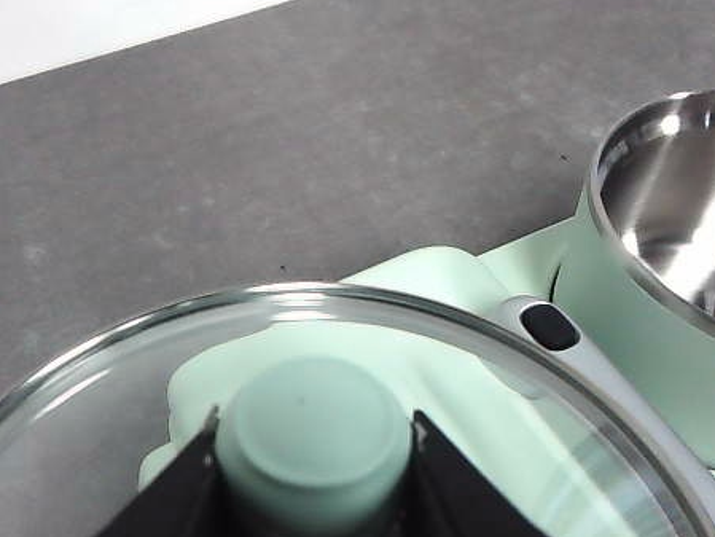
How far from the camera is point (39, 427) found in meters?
0.155

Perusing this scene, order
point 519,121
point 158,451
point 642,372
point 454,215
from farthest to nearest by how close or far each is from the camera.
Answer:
point 519,121 → point 454,215 → point 642,372 → point 158,451

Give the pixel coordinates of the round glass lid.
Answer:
(80,440)

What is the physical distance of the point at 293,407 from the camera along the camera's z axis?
0.109m

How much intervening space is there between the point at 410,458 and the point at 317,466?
0.013 m

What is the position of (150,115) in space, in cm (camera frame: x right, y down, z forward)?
(-16.2, -12.0, 55.7)

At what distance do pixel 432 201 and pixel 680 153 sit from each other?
0.181m

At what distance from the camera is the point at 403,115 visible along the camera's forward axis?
0.562m

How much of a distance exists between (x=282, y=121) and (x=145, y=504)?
48.9cm

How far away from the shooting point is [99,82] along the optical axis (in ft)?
1.914

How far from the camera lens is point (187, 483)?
9.5cm

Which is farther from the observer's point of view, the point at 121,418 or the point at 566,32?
the point at 566,32

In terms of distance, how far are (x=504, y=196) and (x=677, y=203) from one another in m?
0.147

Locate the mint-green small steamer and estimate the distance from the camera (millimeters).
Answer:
(701, 344), 276 millimeters

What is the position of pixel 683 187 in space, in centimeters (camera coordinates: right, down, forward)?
(16.1, -4.0, 36.9)

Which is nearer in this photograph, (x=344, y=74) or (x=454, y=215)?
(x=454, y=215)

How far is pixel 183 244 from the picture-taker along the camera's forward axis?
0.474 m

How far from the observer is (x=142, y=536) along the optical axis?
0.082m

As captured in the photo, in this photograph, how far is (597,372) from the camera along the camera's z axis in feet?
0.892
